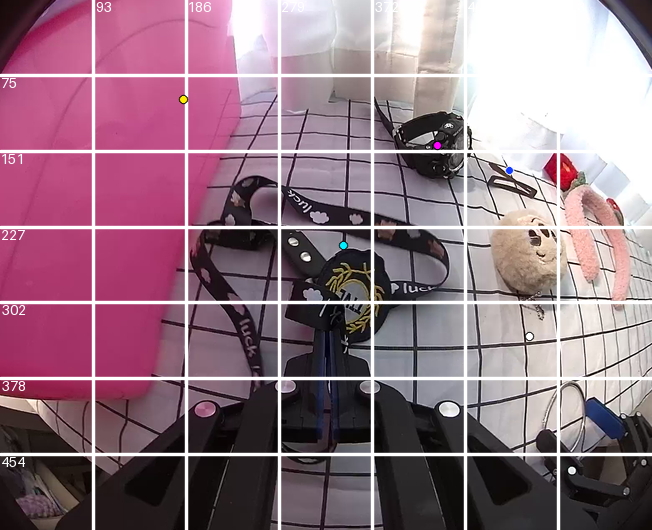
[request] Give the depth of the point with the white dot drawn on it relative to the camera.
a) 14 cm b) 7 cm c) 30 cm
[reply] a
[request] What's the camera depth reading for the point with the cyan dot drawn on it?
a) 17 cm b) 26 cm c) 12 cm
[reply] a
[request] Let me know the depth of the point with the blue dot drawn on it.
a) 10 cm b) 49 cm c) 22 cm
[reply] c
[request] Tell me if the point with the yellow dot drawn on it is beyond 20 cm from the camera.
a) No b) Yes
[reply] a
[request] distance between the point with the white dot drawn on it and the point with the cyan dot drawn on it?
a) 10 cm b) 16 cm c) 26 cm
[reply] b
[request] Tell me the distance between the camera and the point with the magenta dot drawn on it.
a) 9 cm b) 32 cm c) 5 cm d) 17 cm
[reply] d
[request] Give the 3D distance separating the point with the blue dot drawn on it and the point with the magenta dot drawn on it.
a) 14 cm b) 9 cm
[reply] a
